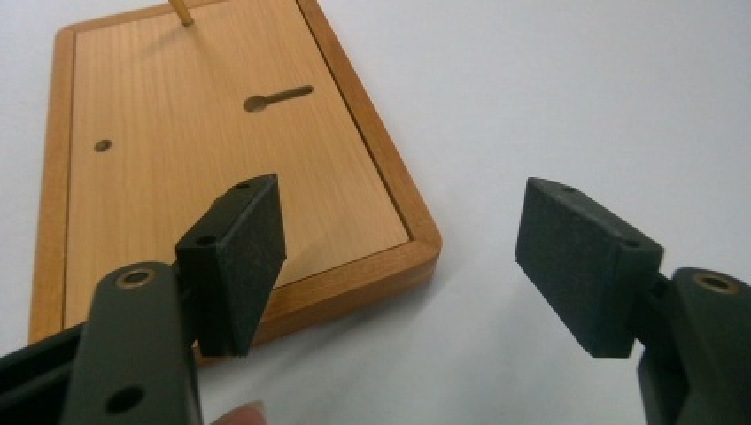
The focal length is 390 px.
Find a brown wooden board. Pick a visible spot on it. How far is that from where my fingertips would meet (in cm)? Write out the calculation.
Where the fingertips would meet: pixel (392, 196), depth ≈ 10.8 cm
Brown wooden board: pixel (154, 78), depth ≈ 18.6 cm
Ahead = object depth - fingertip depth = 18.6 - 10.8 = 7.8 cm
Right of the fingertips ≈ -11.3 cm
Down from the fingertips ≈ -6.1 cm
Total distance = sqrt(ahead^2 + right^2 + down^2) = sqrt(7.8^2 + (-11.3)^2 + (-6.1)^2) = 15.0 cm
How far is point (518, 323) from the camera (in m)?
0.126
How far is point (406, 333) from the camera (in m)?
0.125
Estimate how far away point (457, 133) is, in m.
0.169
